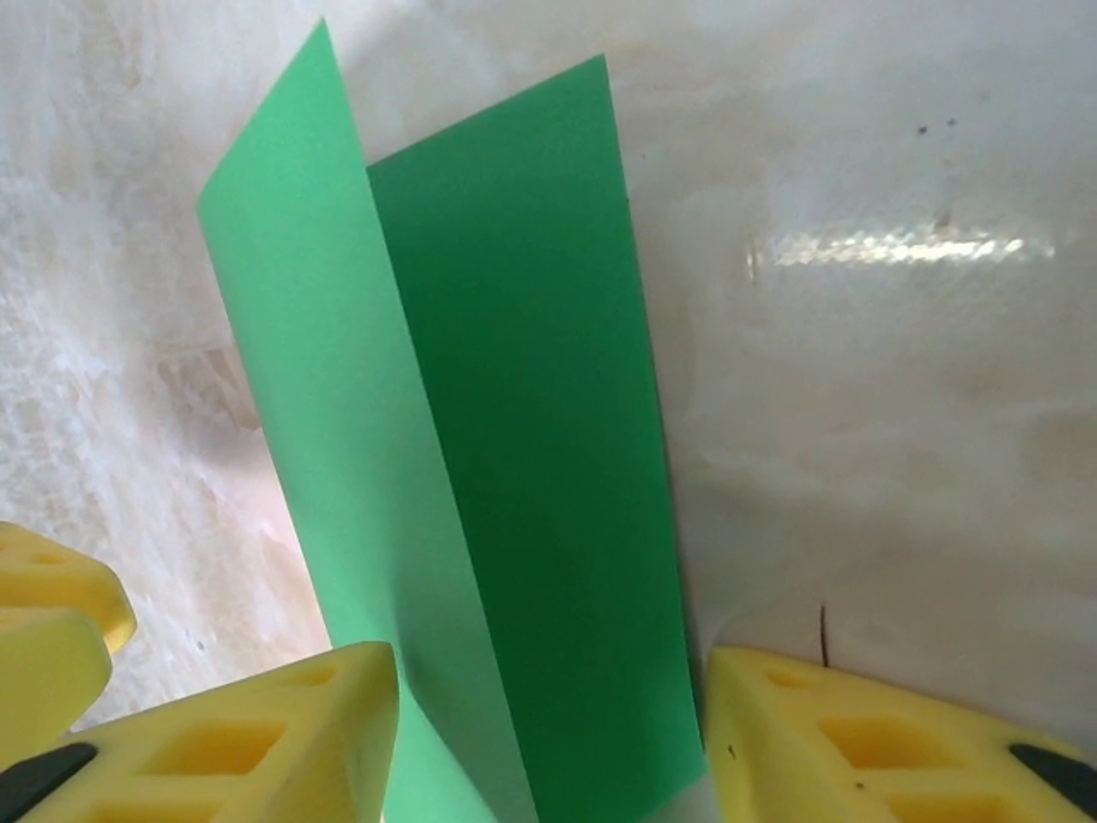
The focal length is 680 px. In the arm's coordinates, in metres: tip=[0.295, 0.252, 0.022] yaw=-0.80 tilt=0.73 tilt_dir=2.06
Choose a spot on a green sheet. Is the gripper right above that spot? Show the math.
Green sheet: at (485, 530)
Spot straight below the gripper: (553, 673)
Error right in the image ≈ 0.000 m
Error up in the image ≈ 0.026 m
Image right, in the arm's axes = (cos(yaw), sin(yaw)) = (cos(-0.80), sin(-0.80)) = (0.697, -0.717)
Image up, in the arm's axes = (-sin(yaw), cos(yaw)) = (0.717, 0.697)
Move = error right · image right + error up · image up = 0.000 · (0.697, -0.717) + 0.026 · (0.717, 0.697) = (0.019, 0.018) m
Goal = tip + move = (0.295, 0.252) + (0.019, 0.018) = (0.314, 0.270) m
Length of the move = √(0.019² + 0.018²) = 0.026 m
Lined up (within 0.02 m)? 0.026 ≥ 0.02, so no
